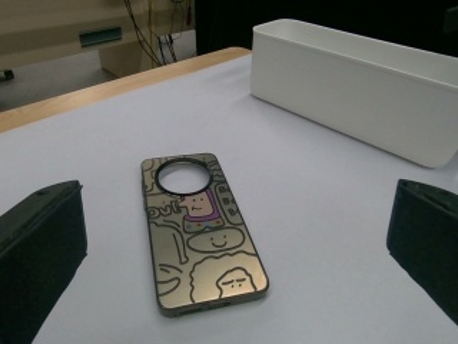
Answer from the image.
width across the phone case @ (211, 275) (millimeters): 75
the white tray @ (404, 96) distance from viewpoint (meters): 0.319
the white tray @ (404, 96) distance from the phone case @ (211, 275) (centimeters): 27.2
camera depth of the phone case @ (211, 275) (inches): 8.5
